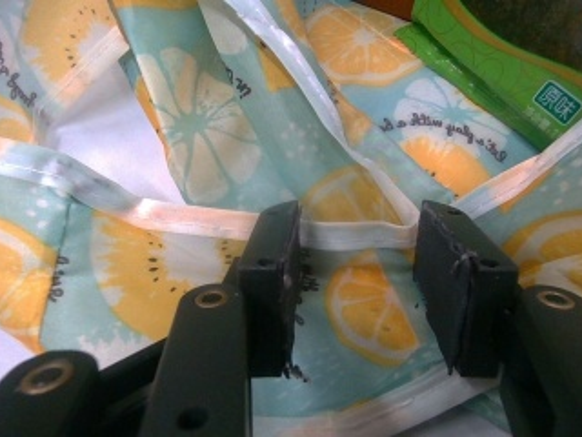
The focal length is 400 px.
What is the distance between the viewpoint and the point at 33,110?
168mm

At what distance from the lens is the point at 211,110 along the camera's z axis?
12.7 centimetres

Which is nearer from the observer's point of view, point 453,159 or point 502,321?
point 502,321

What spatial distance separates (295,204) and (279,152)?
0.078 ft

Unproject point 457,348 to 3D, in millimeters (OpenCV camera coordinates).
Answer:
(33, 26, 76)

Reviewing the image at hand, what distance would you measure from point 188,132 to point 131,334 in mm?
60

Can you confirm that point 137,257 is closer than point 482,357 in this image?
No

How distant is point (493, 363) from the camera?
0.075 meters

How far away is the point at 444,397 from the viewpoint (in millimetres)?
85

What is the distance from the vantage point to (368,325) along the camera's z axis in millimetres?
95

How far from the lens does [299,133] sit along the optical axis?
115 millimetres

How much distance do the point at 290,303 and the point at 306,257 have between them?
25 mm

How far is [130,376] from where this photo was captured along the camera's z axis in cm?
7.0

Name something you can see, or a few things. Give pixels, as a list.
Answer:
- green packet (517, 62)

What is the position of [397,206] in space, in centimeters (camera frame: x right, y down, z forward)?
(3.1, -0.3, 11.4)

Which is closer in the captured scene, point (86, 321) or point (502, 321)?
point (502, 321)

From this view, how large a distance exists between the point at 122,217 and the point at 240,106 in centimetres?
4.8

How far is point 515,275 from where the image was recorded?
6.9 cm
